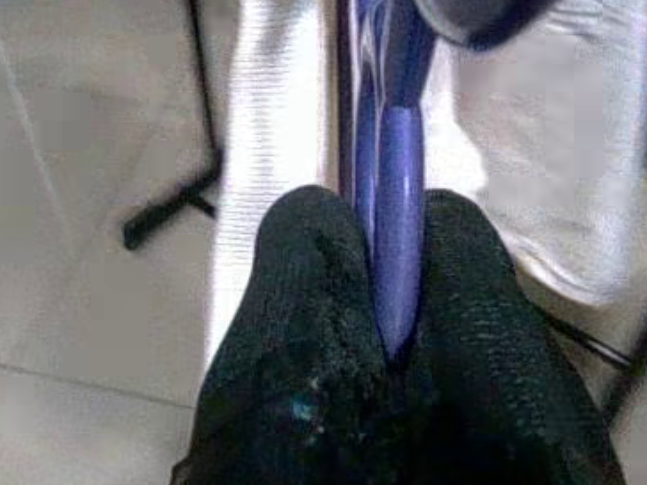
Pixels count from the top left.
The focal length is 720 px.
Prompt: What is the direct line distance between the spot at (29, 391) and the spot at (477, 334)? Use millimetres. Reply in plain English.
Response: Straight-line distance, the spot at (29, 391) to the spot at (477, 334): 966 millimetres.

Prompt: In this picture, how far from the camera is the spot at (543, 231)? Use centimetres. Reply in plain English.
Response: The distance from the camera to the spot at (543, 231) is 52.8 centimetres.

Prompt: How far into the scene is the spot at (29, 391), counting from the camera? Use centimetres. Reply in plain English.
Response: The spot at (29, 391) sits 93.0 centimetres from the camera.

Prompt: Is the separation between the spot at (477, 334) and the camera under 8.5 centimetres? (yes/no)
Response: Yes

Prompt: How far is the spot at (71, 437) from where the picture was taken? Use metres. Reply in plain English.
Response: Seen from the camera, the spot at (71, 437) lies at a depth of 0.895 metres.

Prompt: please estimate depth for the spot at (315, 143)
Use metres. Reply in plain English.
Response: The spot at (315, 143) appears at a camera distance of 0.148 metres.

